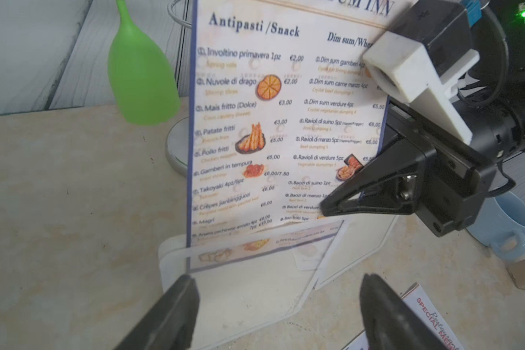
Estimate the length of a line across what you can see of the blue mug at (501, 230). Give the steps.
True size ~ 11.8 cm
Edges: (489, 246), (524, 203)
Apparent size = sqrt((524 - 489)**2 + (246 - 203)**2) = 55 px
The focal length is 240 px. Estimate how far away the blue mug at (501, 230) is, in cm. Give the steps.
Distance = focal length * true size / apparent size = 240 * 11.8 / 55 = 51.5 cm
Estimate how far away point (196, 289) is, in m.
0.095
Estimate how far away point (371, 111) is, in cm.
16.1
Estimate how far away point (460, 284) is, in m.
0.454
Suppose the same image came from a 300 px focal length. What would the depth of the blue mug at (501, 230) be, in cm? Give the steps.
Distance = focal length * true size / apparent size = 300 * 11.8 / 55 = 64.4 cm
